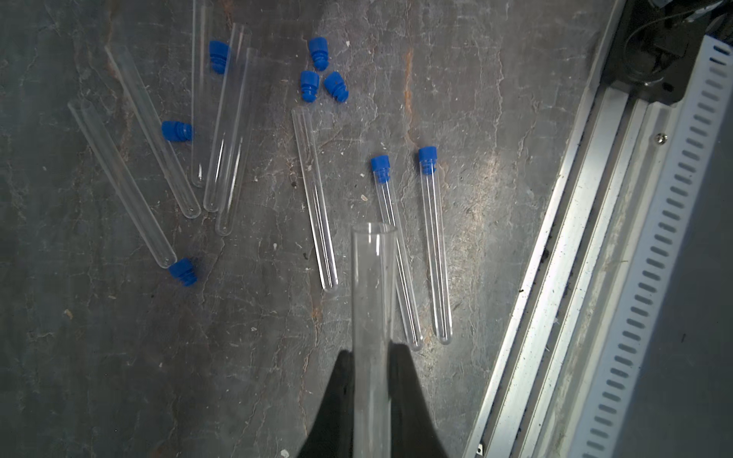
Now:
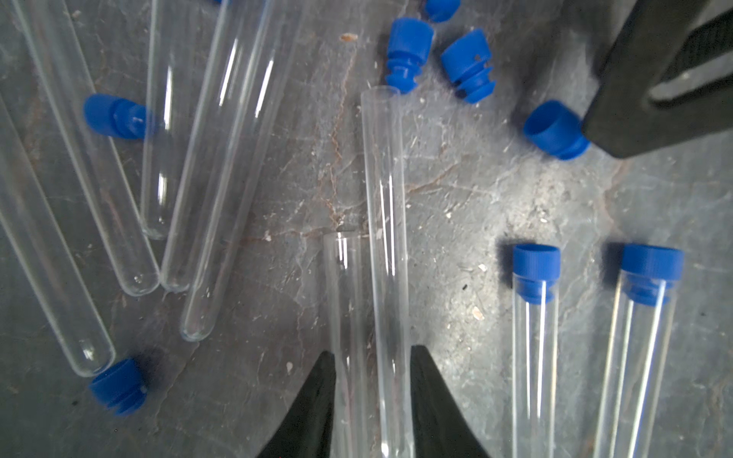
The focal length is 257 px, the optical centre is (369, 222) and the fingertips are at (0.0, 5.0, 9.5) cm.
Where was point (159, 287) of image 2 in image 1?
[202, 213]
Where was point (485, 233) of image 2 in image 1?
[360, 158]
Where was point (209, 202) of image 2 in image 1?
[224, 166]
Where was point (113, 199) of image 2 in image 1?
[174, 173]
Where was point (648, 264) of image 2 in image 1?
[423, 155]
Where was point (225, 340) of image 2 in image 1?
[238, 238]
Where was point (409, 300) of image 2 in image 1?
[330, 197]
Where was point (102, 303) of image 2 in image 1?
[167, 232]
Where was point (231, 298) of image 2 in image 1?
[239, 215]
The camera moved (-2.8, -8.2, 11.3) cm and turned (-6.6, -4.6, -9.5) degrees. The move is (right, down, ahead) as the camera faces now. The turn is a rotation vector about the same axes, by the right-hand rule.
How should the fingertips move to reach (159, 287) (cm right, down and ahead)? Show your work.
Match in image 1: (202, 213)
Lens distortion: small
Without the rotation = (202, 213) rotated by (6.6, 4.6, 9.5) degrees = (233, 159)
Shift in y = 159 − 287 = -128 px
Pixels from centre = 159 − 222 = -63 px
Depth = (focal length × move down − pixels from centre × move ahead) ÷ shift = (257 × (-8.2) − (-63) × 11.3) ÷ (-128) = (-2107.4 − (-711.9)) ÷ (-128) = -1395.5 ÷ (-128) = 10.9 cm
Right of the camera ≈ -9.0 cm
Down from the camera ≈ 2.6 cm
From the fingertips = (right, down, depth) − fingertips = (-9.0, 2.6, 10.9) − (0.0, 5.0, 9.5) = (-9.0, -2.4, 1.4) cm
Between the fingers? no
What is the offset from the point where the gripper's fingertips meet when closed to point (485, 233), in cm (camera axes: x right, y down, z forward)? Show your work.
Match in image 1: (360, 158)
Lens distortion: small
Without the rotation = (360, 158) rotated by (6.6, 4.6, 9.5) degrees = (394, 127)
Shift in y = 127 − 233 = -106 px
Pixels from centre = 127 − 222 = -95 px
Depth = (focal length × move down − pixels from centre × move ahead) ÷ shift = (257 × (-8.2) − (-95) × 11.3) ÷ (-106) = (-2107.4 − (-1073.5)) ÷ (-106) = -1033.9 ÷ (-106) = 9.8 cm
Right of the camera = (x − centre x) × depth ÷ focal length = (485 − 369) × 9.8 ÷ 257 = 4.4 cm
Down from the camera = (y − centre y) × depth ÷ focal length = (233 − 222) × 9.8 ÷ 257 = 0.4 cm
From the fingertips = (right, down, depth) − fingertips = (4.4, 0.4, 9.8) − (0.0, 5.0, 9.5) = (4.4, -4.6, 0.3) cm
Between the fingers? no
